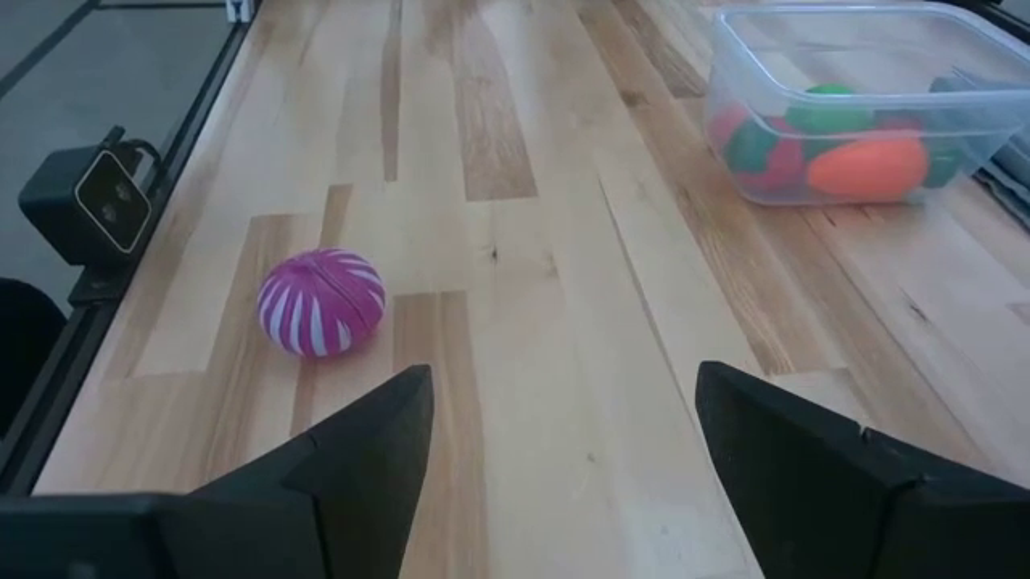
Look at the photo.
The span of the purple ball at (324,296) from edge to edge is 54 mm.
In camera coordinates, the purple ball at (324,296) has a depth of 226 mm.
